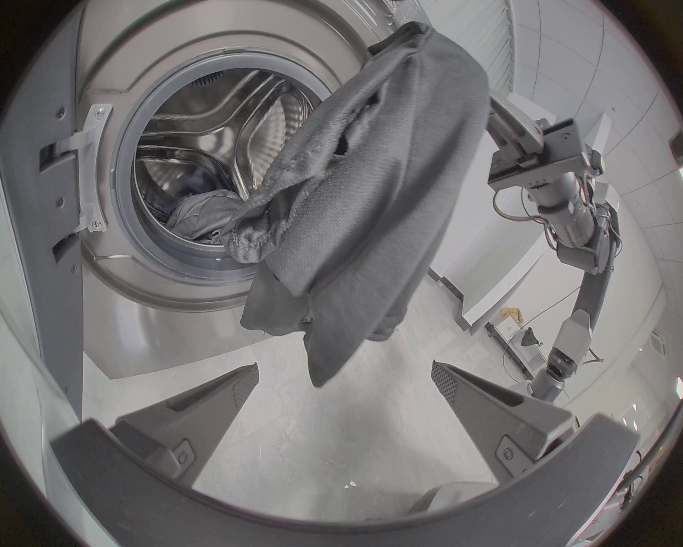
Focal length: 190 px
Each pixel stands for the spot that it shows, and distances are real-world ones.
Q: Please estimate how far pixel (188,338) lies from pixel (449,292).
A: roughly 268.8 cm
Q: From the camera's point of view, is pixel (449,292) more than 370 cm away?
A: nope
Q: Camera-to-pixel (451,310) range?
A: roughly 182.2 cm
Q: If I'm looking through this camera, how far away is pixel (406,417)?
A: roughly 57.3 cm
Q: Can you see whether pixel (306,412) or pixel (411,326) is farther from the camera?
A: pixel (411,326)
